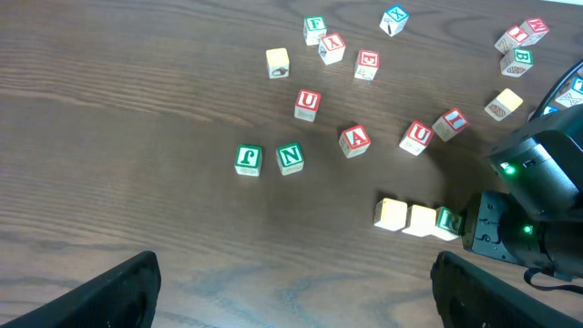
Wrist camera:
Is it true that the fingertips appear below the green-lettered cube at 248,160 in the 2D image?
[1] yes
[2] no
[1] yes
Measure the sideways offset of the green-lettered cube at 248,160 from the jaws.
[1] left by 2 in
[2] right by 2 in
[1] left by 2 in
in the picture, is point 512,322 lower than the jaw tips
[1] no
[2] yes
[2] yes
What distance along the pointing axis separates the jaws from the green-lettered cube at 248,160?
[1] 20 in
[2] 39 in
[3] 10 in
[3] 10 in
